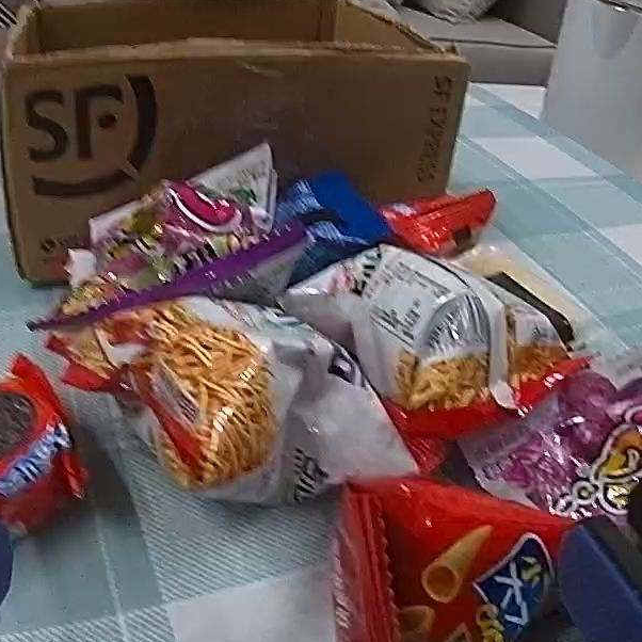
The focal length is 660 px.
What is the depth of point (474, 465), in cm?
26.1
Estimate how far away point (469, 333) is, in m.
0.248
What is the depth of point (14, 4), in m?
1.884
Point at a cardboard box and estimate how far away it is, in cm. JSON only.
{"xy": [121, 97], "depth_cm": 31.8}
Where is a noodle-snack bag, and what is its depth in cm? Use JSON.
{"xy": [459, 356], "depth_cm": 24.8}
